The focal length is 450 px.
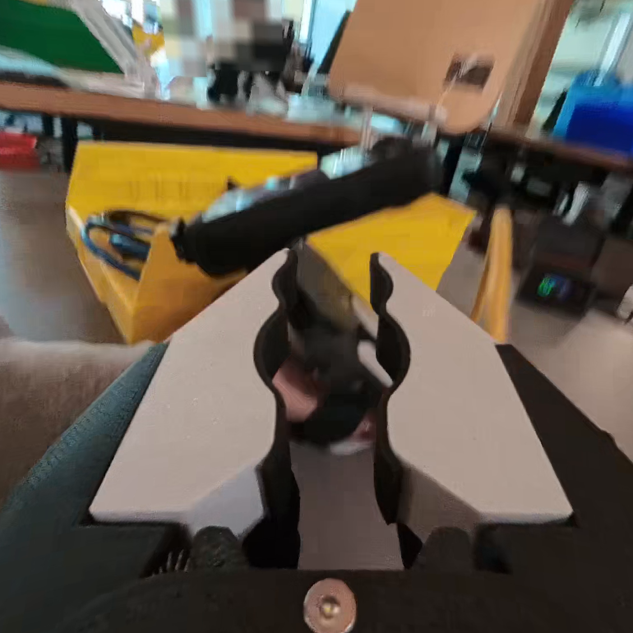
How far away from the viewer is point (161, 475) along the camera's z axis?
7.1 centimetres

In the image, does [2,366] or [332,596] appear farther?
[2,366]

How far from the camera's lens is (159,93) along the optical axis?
71.1 cm

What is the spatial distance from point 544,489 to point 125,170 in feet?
1.418

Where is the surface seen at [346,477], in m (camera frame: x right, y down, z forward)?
(0.017, 0.088, 0.255)

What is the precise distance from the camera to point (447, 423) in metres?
0.077

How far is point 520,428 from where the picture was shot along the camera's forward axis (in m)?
0.075

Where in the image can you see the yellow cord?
(498, 269)

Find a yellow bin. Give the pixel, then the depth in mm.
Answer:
(169,188), 439 mm

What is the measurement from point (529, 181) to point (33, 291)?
2.834m

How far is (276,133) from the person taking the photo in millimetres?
779

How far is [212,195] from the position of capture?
1.525ft

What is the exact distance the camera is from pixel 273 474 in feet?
0.242

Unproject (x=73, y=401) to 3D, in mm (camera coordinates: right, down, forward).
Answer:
(-98, 33, 190)

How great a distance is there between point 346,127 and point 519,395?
854mm

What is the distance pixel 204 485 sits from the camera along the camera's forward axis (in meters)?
0.069

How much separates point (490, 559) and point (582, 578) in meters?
0.011
